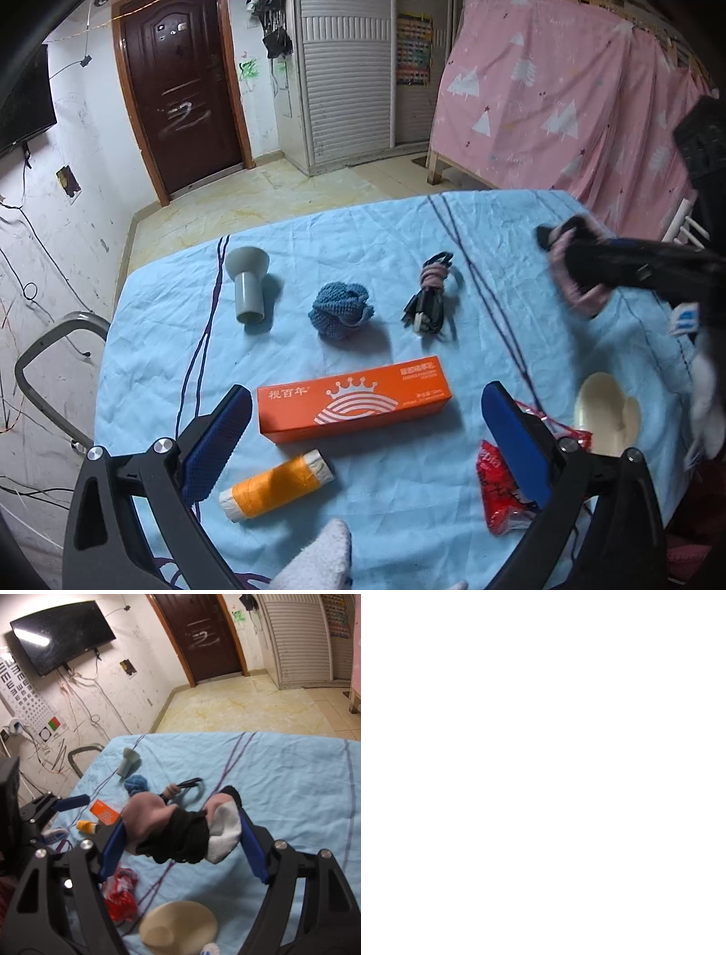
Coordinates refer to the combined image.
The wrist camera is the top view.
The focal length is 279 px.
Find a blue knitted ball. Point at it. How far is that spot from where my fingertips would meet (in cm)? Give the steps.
Where the fingertips would meet: pixel (364, 380), depth ≈ 13.1 cm
Blue knitted ball: pixel (341, 309), depth ≈ 15.1 cm
Ahead = object depth − fingertip depth = 15.1 − 13.1 = 2.0 cm
Right of the fingertips ≈ -1.3 cm
Down from the fingertips ≈ -3.4 cm
Straight-line distance = √(ahead² + right² + down²) = √(2.0² + (-1.3)² + (-3.4)²) = 4.2 cm
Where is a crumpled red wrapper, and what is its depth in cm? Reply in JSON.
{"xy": [499, 490], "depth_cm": 9.9}
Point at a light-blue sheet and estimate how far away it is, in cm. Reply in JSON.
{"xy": [373, 236], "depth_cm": 23.0}
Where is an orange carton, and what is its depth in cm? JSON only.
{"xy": [354, 403], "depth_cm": 12.0}
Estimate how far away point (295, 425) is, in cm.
11.3
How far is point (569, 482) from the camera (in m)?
0.046
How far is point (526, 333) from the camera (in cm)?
17.1
